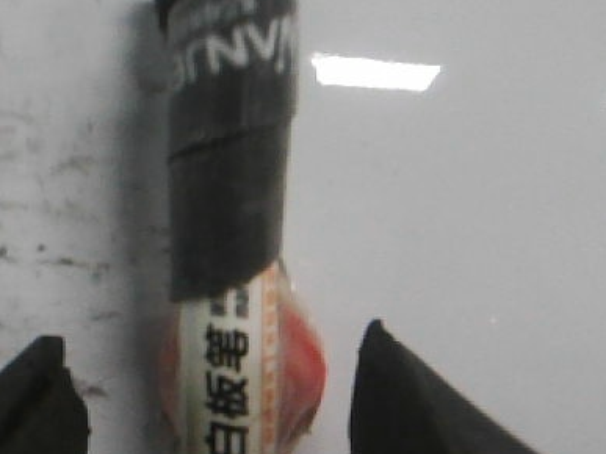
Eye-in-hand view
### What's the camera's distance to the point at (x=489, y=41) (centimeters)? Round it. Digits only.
14

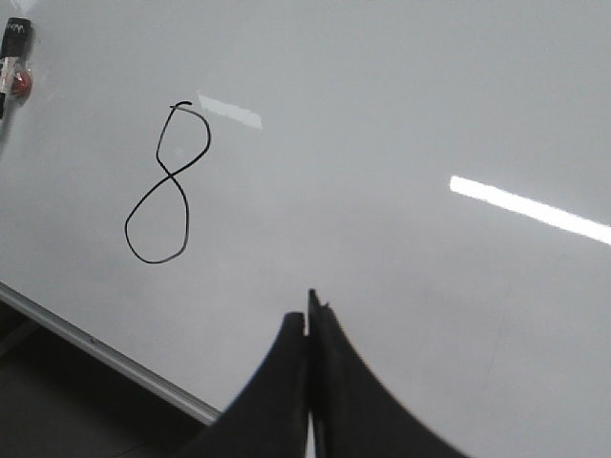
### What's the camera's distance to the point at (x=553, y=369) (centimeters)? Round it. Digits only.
34

